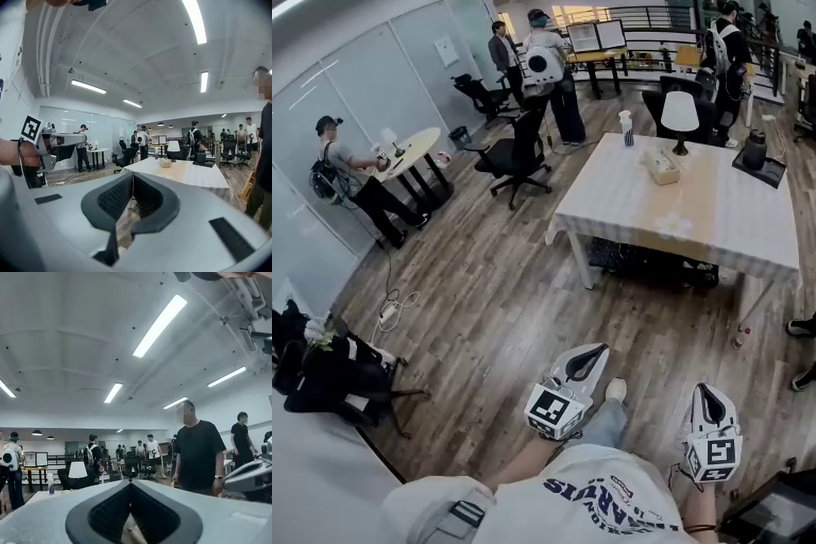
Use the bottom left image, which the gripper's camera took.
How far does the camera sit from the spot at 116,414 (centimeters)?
504.0cm, roughly.

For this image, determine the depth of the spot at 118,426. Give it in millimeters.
The depth is 4896mm.

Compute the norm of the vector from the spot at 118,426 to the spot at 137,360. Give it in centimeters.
About 286.6cm apart.

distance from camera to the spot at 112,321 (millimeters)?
It's about 2126mm away.

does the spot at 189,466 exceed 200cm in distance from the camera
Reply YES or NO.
NO.

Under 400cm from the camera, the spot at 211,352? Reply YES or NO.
YES.

